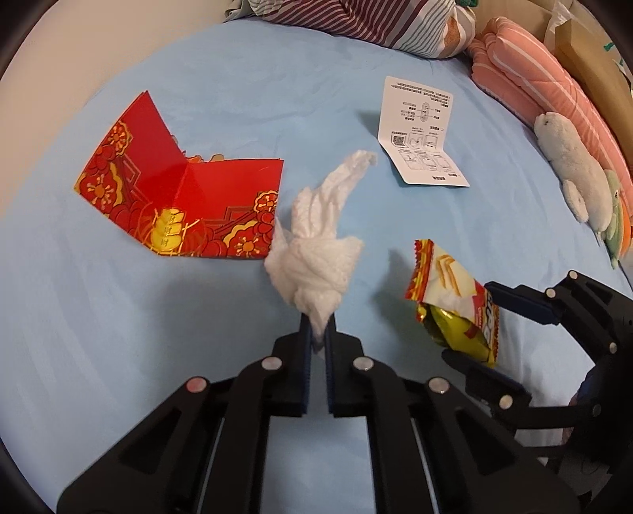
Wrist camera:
Question: Measure the spot at column 470, row 187 to the spot at column 444, row 96, straight line. I need it in centimeters.
Answer: 10.2 centimetres

Question: Measure the spot at column 444, row 275 to the spot at column 349, row 346, straight line. I need it in centimeters.
Answer: 6.8 centimetres

Question: Measure the spot at column 372, row 299 to the spot at column 133, row 234, straight line. I need it in centimeters.
Answer: 16.1 centimetres

Question: From the camera, how far is the spot at column 470, row 187? I need it in centimeters.
Answer: 20.8 centimetres

Question: Does the camera see the spot at column 349, row 346 at a greater distance than the spot at column 372, row 299? Reply YES or NO.
Answer: NO

Question: Compute the depth of the spot at column 194, row 104 in camera coordinates. I need it in centimeters.
Answer: 21.0 centimetres

Question: Quick one: the spot at column 133, row 234 nearer the lens than the spot at column 444, row 96? Reply YES or NO.
Answer: YES

Question: For this image, determine the depth of the spot at column 444, row 275. I need it in centimeters.
Answer: 11.8 centimetres

